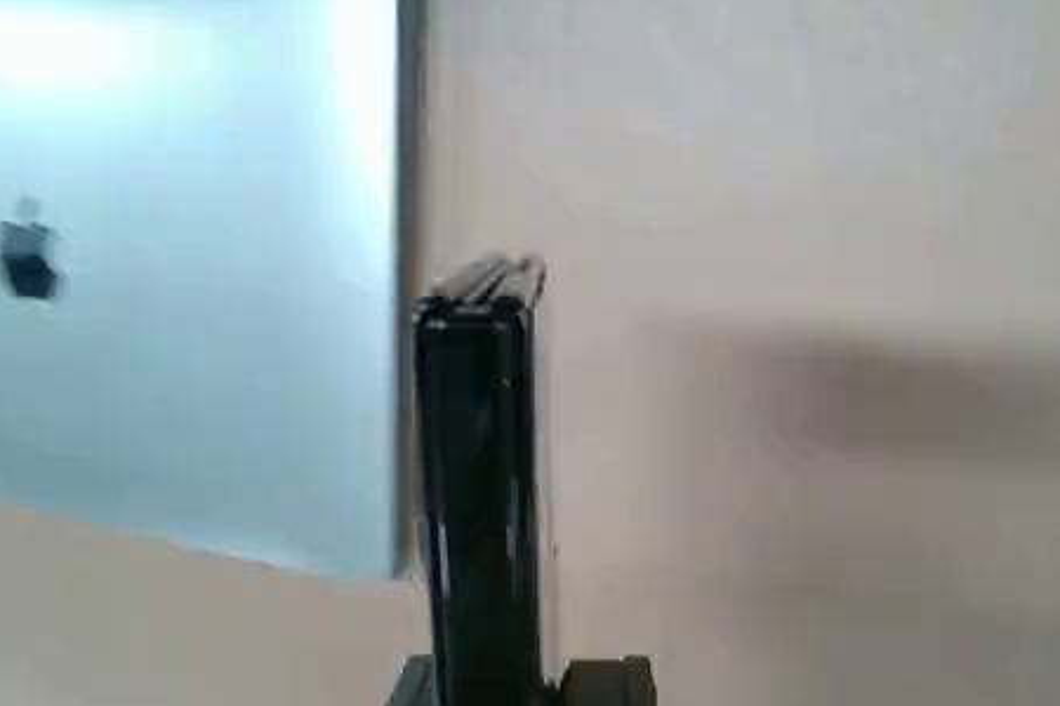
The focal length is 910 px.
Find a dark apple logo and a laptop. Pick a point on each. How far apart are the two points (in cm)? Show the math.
Dark apple logo: pixel (24, 243), depth ≈ 32.5 cm
Laptop: pixel (118, 137), depth ≈ 30.1 cm
Difference in the image plane ≈ 5.5 cm
Depth difference = 32.5 − 30.1 = 2.4 cm
Distance = √(difference in the image plane² + depth difference²) = √(5.5² + 2.4²) = 6.0 cm
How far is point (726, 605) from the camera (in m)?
0.280
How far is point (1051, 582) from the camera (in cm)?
24.8
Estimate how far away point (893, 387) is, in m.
0.250
